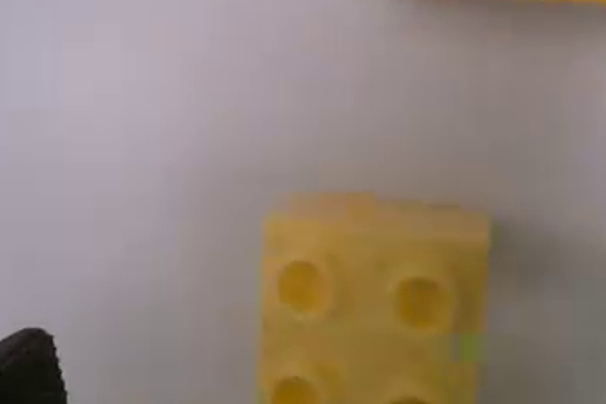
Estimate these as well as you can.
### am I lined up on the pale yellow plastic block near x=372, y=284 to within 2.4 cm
Yes

